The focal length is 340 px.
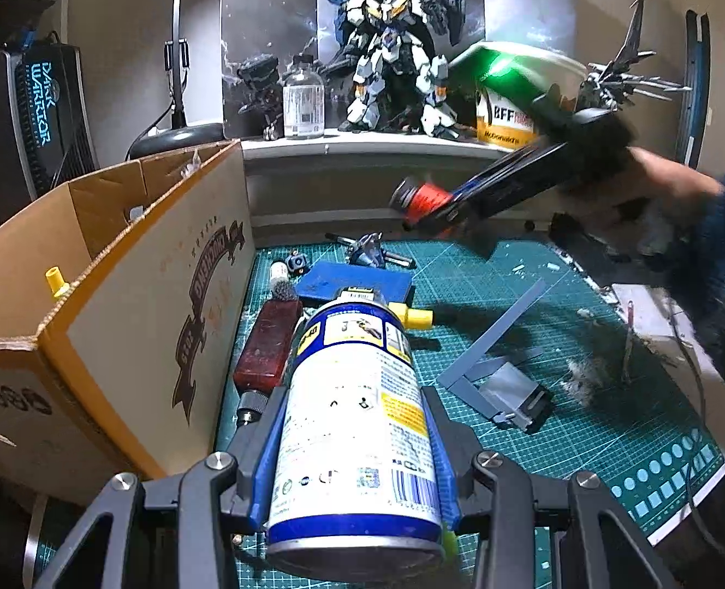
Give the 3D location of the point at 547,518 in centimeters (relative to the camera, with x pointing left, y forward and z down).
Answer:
(-4.5, 5.9, 5.3)

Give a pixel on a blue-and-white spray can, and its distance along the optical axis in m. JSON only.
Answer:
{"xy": [357, 414], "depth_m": 0.082}

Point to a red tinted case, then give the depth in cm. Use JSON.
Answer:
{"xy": [266, 344], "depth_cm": 24.1}

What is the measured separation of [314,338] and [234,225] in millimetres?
242

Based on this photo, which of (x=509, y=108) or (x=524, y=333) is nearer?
(x=524, y=333)

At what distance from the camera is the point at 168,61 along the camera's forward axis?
31.6 centimetres

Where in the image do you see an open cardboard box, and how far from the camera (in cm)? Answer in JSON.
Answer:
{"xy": [149, 321], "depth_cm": 13.7}

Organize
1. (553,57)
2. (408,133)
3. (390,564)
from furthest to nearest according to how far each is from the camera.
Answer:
(408,133)
(553,57)
(390,564)

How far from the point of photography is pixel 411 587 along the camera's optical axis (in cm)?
13.0

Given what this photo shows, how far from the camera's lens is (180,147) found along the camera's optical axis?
35.4 cm

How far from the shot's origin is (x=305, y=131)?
365 millimetres

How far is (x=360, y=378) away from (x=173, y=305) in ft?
0.428

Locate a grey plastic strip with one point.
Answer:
(510, 321)

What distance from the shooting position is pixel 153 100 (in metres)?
0.411

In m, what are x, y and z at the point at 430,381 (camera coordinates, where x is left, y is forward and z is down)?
(-0.055, 0.260, 0.069)

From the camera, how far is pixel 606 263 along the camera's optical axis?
0.375 m

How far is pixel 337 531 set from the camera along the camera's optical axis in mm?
56

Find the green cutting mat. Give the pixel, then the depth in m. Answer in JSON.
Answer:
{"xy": [603, 436], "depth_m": 0.202}

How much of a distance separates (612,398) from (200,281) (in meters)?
0.354

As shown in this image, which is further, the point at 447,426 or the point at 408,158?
the point at 408,158

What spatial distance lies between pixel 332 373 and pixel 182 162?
14.17 inches

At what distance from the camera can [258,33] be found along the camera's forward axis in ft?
1.114

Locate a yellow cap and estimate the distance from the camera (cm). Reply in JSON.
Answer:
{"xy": [414, 318], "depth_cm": 28.2}
